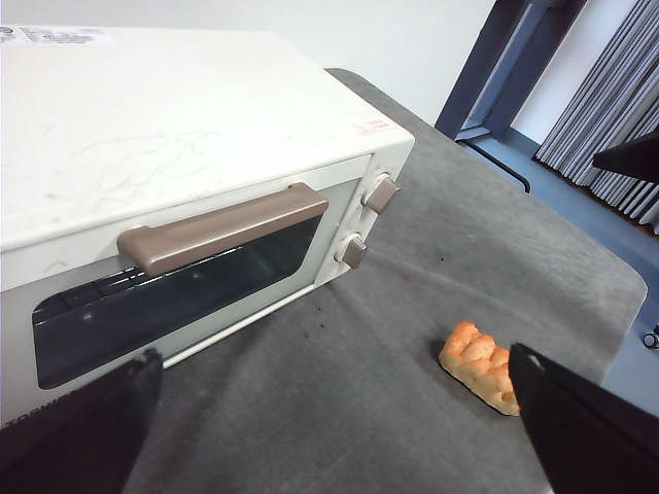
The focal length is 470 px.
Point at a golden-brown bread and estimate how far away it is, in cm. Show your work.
Position in the image: (479, 365)
Edge pixels: (470, 390), (505, 348)
Size in pixels = √((505 − 470)² + (390 − 348)²) = 55 px
Actual size ≈ 5.7 cm
Distance = focal length × actual size ÷ size in pixels = 470 × 5.7 ÷ 55 = 48.7 cm
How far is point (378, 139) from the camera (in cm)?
38.8
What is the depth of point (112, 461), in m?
0.10
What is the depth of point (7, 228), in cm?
19.9
